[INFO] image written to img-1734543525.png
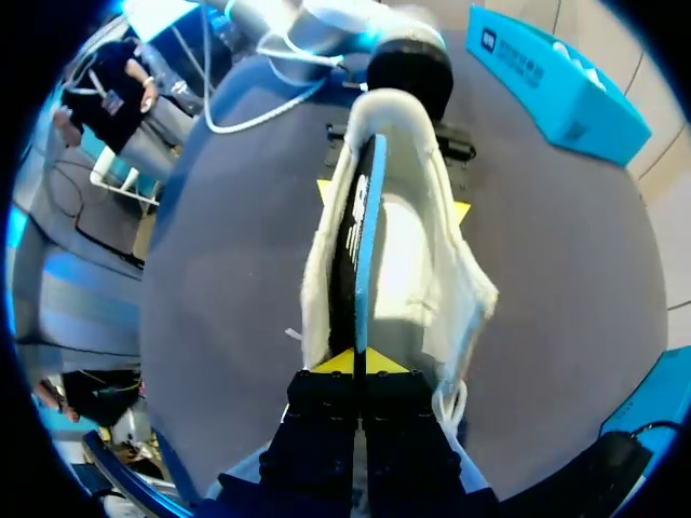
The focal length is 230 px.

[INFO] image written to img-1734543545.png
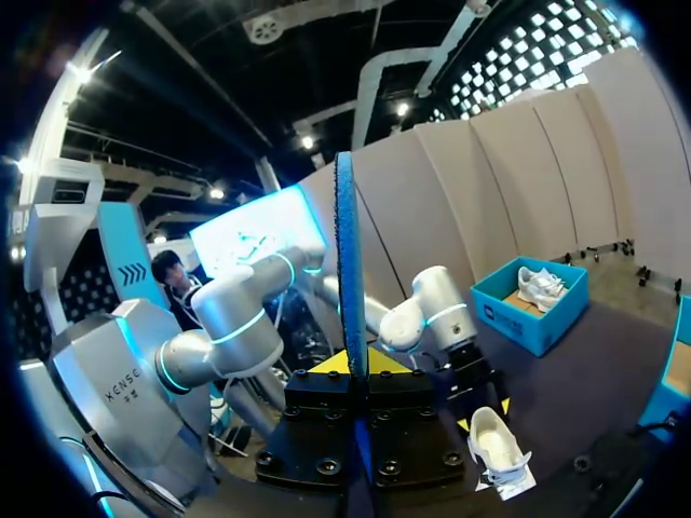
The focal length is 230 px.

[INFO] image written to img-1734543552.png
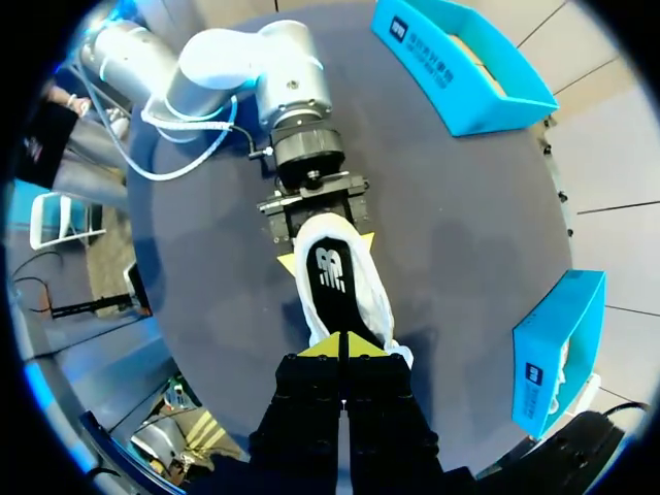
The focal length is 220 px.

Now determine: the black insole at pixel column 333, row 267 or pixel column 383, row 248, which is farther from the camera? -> Farther: pixel column 383, row 248
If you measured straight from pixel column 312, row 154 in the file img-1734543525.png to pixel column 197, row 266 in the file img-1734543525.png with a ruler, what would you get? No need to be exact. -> Approximately 19 centimeters.
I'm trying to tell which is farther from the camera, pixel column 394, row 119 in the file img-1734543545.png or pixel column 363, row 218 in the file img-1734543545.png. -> Pixel column 394, row 119 in the file img-1734543545.png lies farther out.
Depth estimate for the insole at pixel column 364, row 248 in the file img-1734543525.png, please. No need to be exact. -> About 11 centimeters from the camera.
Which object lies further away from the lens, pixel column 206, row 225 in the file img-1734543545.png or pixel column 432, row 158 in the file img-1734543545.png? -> Pixel column 432, row 158 in the file img-1734543545.png, by depth.
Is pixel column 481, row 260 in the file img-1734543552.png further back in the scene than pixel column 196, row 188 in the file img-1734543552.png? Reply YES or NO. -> YES
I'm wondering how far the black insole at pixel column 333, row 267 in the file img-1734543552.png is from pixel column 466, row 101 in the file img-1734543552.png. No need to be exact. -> Best guess: 34 centimeters.
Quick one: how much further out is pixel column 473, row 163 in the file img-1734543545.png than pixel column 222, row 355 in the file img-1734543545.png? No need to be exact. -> by 156 centimeters
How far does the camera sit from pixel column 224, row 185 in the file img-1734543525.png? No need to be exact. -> I'd say 25 centimeters.
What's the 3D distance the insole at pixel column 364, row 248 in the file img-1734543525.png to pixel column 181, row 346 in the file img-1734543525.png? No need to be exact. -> That's roughly 25 centimeters.
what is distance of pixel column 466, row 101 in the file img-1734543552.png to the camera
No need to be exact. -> Depth: 24 centimeters.
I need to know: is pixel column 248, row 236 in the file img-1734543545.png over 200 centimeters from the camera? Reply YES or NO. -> NO
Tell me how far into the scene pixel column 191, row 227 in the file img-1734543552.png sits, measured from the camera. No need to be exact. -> 28 centimeters from the camera.
